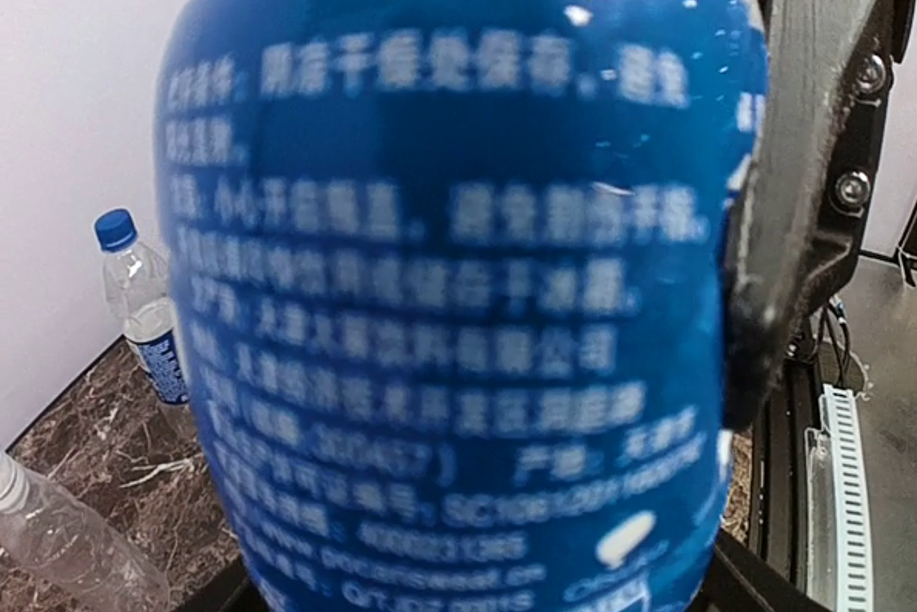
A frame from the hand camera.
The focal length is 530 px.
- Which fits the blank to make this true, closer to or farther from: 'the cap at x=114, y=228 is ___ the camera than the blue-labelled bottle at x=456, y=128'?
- farther from
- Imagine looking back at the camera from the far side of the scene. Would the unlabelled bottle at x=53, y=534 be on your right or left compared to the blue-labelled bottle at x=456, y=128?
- right
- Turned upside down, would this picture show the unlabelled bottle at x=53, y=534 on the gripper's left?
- no
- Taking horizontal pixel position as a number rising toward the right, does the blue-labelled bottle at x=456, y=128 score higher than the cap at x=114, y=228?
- yes
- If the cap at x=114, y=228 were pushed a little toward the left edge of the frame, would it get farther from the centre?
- yes
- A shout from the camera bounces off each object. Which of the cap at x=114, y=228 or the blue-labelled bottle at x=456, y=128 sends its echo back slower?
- the cap
